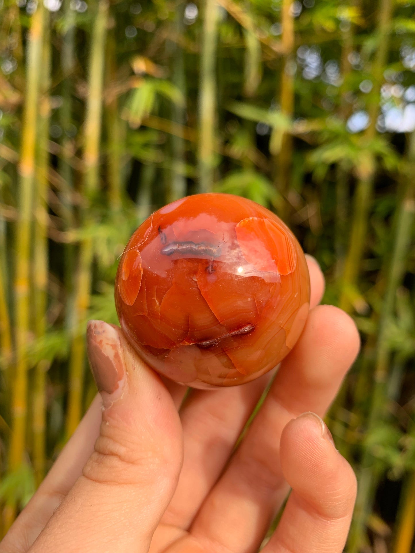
**Question:** Camera-to-surface at (113, 436) range?
[A] 11.3 inches
[B] 5.2 inches
**Answer:** B

**Question:** The surface at (307, 387) and the carnelian sphere: which of them is farther from the lens?
[A] the surface at (307, 387)
[B] the carnelian sphere
**Answer:** A

**Question:** Tell me the distance from the viewpoint to the surface at (260, 340).
[A] 2.4 inches
[B] 1.7 inches
[C] 3.5 inches
[D] 5.1 inches
**Answer:** D

**Question:** How far is the surface at (137, 417) from me, looking through this camera?
[A] 5.3 inches
[B] 1.6 inches
[C] 2.9 inches
[D] 0.9 inches
**Answer:** A

**Question:** What is the Euclidean distance between the surface at (260, 340) and the carnelian sphere seen at (213, 289)?
[A] 0.7 inches
[B] 1.2 inches
**Answer:** A

